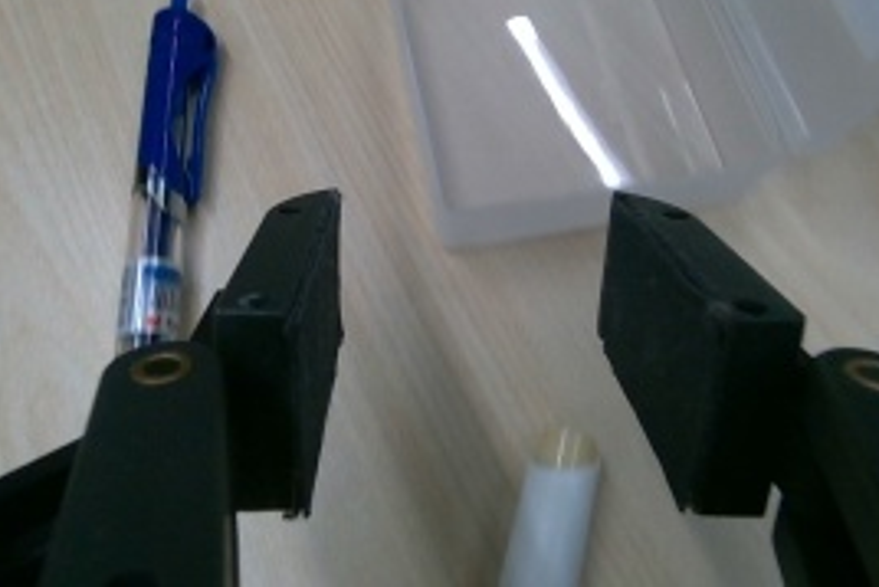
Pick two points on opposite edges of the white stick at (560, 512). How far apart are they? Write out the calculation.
Physical size ~ 1.2 cm
Edges: (520, 503), (591, 519)
Size in the image = sqrt((591 - 520)**2 + (519 - 503)**2) = 73 px
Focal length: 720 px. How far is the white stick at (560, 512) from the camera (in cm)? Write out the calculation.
Distance = focal length * physical size / size in the image = 720 * 1.2 / 73 = 11.8 cm
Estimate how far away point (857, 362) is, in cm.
6.7
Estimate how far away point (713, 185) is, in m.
0.161
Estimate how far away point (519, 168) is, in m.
0.164
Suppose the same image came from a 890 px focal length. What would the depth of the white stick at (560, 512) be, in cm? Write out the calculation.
Distance = focal length * physical size / size in the image = 890 * 1.2 / 73 = 14.6 cm
